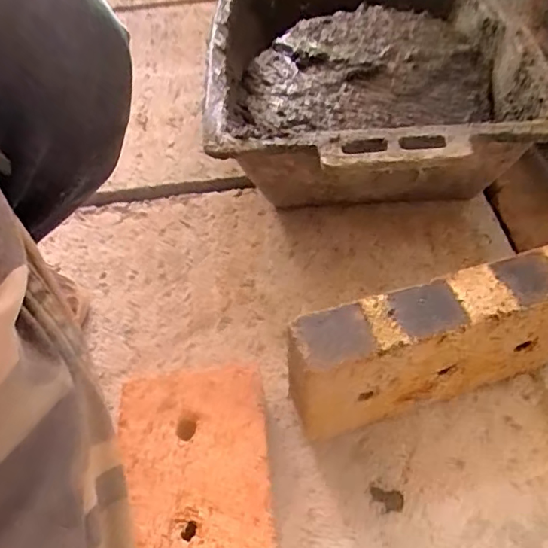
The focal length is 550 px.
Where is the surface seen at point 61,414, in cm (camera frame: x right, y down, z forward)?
(-8.0, 5.3, 21.3)

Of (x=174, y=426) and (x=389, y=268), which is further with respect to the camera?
(x=389, y=268)

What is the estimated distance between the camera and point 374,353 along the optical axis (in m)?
0.380

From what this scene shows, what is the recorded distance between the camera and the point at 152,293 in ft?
1.868

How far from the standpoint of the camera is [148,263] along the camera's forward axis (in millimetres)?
602

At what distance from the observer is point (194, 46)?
0.893 meters

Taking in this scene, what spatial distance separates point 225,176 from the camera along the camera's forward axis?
27.06 inches

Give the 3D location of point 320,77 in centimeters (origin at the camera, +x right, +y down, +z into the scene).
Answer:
(5.4, -22.8, 63.5)

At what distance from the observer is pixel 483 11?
2.248 feet

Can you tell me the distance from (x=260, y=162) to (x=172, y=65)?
1.313ft

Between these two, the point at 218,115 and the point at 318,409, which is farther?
the point at 218,115

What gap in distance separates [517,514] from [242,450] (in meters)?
0.212

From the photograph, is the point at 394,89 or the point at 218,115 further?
the point at 394,89

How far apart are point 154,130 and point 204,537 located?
1.767 feet

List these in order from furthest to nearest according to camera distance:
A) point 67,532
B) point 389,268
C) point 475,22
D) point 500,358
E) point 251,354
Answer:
point 475,22
point 389,268
point 251,354
point 500,358
point 67,532

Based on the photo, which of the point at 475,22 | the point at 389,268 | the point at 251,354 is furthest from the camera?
the point at 475,22

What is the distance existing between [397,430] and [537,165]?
1.270 feet

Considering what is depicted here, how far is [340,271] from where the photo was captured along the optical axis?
1.871ft

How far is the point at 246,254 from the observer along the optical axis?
0.592m

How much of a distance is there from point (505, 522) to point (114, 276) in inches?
16.77

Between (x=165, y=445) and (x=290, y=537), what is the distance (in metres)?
0.115

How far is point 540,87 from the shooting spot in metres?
0.556

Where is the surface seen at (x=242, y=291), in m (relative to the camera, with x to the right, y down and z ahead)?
(-0.032, 0.018, 0.566)
